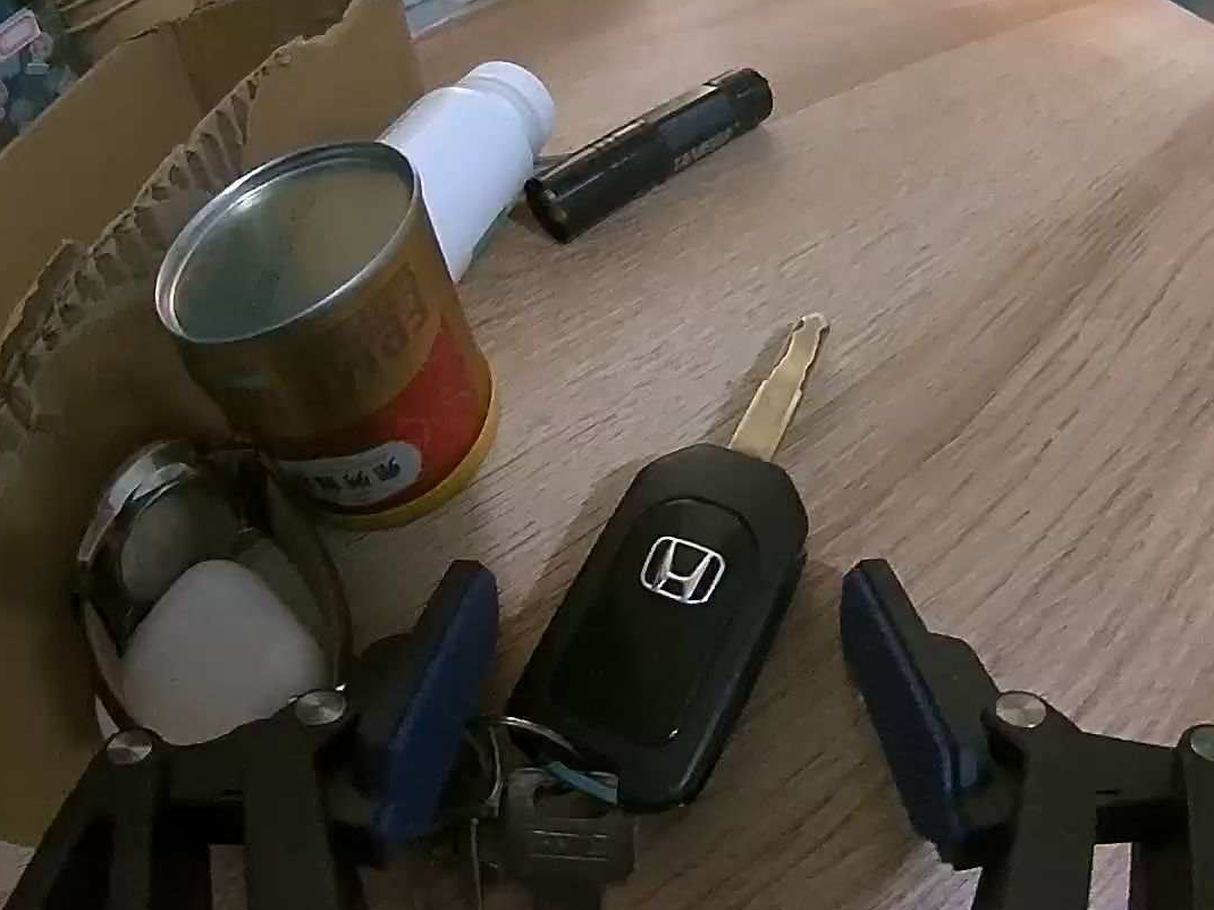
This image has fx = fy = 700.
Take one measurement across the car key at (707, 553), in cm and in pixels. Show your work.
Physical span ~ 3.4 cm
Edge pixels: (617, 508), (791, 595)
Span in the image = sqrt((791 - 617)**2 + (595 - 508)**2) = 195 px
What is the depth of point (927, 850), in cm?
9.5
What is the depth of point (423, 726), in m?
0.078
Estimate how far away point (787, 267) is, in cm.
18.1
